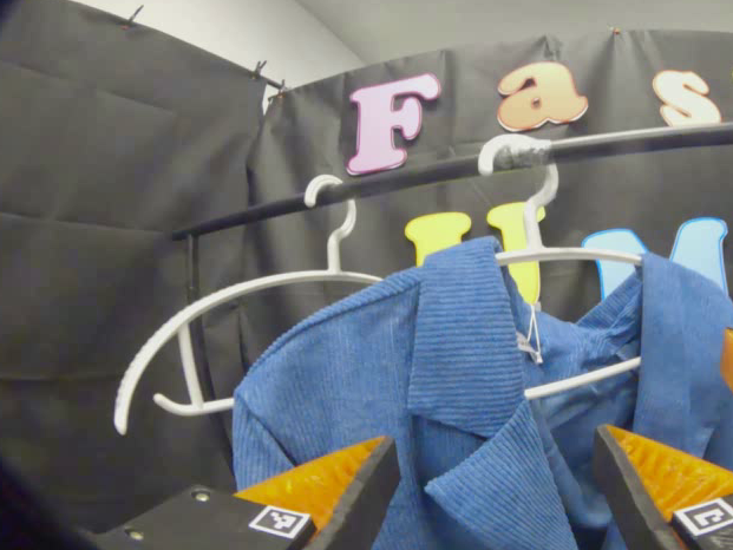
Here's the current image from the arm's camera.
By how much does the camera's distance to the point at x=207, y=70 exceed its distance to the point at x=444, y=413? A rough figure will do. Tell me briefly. by 88 centimetres
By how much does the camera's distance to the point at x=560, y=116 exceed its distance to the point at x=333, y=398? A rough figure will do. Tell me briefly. by 60 centimetres
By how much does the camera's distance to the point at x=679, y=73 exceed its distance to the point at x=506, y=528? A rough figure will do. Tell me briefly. by 44 centimetres
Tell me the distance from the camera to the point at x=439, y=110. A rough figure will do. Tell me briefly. 94 centimetres.
